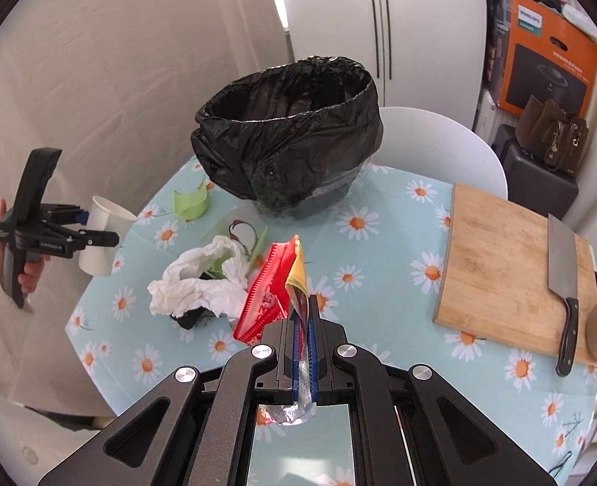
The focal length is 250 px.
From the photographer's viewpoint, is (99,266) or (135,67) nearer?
(99,266)

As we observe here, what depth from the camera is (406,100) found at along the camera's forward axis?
103.7 cm

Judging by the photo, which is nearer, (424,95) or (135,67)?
(135,67)

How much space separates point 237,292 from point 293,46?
1.370 meters

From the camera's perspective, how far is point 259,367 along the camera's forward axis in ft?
0.238

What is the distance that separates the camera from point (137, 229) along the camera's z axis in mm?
446

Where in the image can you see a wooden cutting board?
(509, 272)

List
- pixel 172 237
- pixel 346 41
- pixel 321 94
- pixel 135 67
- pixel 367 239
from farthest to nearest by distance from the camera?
pixel 346 41 > pixel 135 67 > pixel 172 237 > pixel 321 94 > pixel 367 239

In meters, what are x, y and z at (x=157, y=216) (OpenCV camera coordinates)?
(-0.299, -0.057, 0.457)

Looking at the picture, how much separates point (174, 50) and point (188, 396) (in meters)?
0.906

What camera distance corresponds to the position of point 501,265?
255 mm

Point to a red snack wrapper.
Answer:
(272,288)

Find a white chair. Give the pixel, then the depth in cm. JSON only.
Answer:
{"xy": [437, 144], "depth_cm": 41.5}

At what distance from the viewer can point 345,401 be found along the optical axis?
0.221 ft

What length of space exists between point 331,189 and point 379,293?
14.4 cm

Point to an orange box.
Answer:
(545, 52)

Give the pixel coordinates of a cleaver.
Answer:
(565, 284)

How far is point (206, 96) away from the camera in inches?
29.32

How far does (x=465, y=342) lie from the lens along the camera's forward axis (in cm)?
23.0

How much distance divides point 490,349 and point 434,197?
0.257 meters

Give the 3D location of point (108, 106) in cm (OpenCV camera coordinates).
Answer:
(-52.5, -37.7, 44.8)

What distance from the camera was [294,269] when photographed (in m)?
0.123
